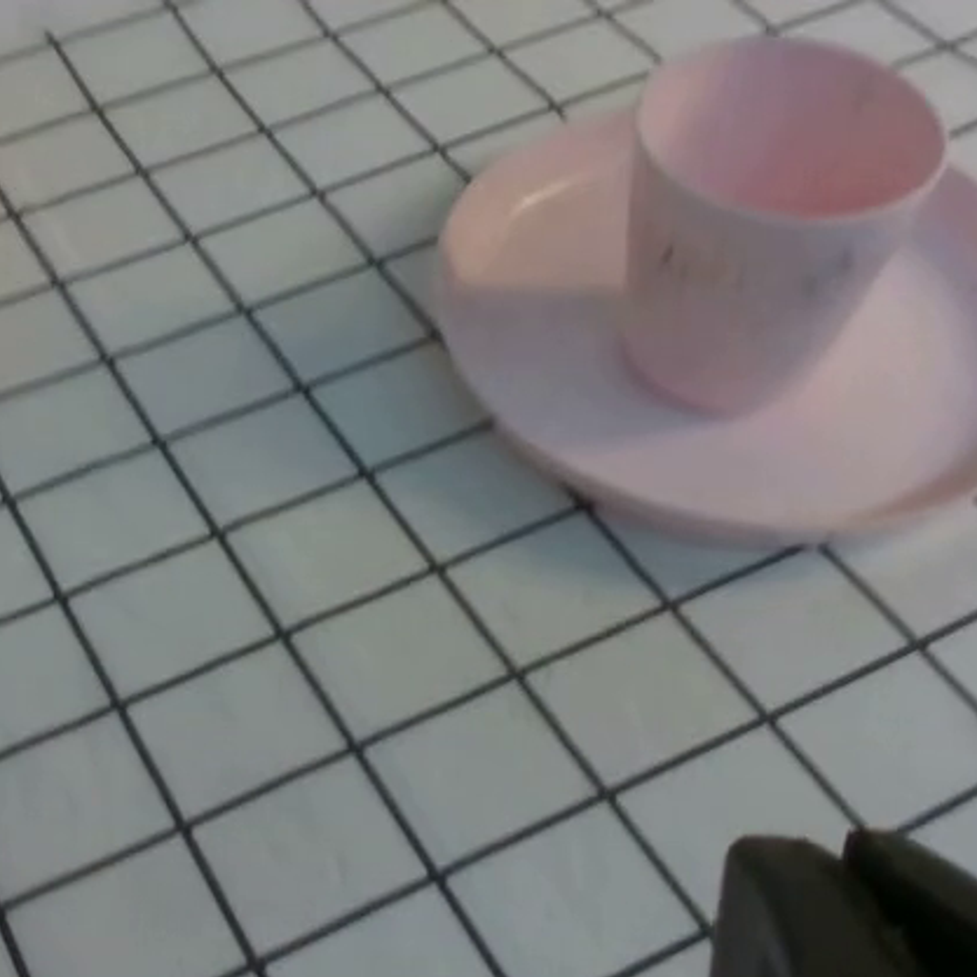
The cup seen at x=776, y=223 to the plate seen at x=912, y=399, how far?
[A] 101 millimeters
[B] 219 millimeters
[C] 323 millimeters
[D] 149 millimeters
A
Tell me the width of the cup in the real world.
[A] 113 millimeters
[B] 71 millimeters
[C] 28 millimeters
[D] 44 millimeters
B
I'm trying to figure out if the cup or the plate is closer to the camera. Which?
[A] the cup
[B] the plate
A
